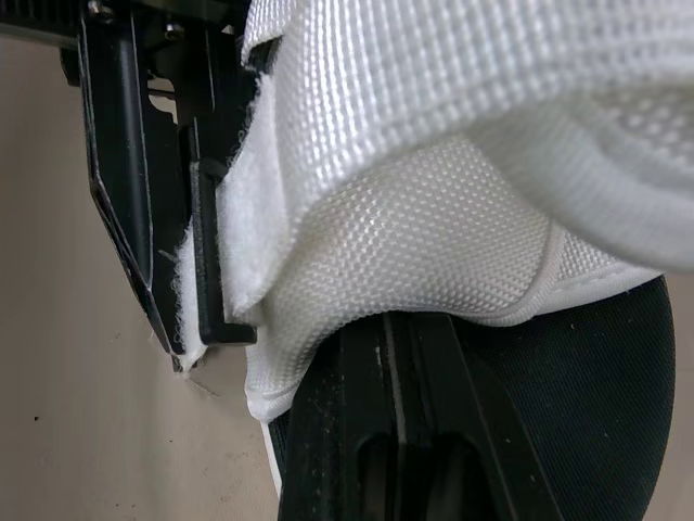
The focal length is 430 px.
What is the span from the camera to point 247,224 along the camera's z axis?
0.068m

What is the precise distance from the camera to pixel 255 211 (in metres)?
0.066

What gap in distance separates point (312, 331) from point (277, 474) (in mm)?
45

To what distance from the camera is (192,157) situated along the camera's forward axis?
83 mm

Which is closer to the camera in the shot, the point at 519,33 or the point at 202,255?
the point at 519,33

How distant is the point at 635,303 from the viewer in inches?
3.87

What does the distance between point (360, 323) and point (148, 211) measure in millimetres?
48

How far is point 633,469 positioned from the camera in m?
0.088

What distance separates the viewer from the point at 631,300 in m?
0.098

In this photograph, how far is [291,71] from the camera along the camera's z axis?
0.059 meters

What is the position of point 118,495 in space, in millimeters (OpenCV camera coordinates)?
(-53, 53, 97)

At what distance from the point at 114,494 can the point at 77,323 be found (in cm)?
4.4

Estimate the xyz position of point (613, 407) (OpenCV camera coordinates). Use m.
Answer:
(0.057, 0.031, 0.091)

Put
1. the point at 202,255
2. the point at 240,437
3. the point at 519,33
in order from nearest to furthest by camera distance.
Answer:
1. the point at 519,33
2. the point at 202,255
3. the point at 240,437

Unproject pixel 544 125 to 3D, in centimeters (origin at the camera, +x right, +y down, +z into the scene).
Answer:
(2.8, -2.0, 6.1)

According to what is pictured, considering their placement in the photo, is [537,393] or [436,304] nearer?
[436,304]

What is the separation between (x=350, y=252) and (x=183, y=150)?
51 mm

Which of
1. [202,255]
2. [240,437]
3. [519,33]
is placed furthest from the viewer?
[240,437]

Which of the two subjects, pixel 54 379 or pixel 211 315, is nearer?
pixel 211 315

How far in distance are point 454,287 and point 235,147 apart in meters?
0.051

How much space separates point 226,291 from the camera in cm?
7.1

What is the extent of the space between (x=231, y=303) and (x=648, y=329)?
3.62 inches

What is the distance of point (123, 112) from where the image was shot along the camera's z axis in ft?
0.277
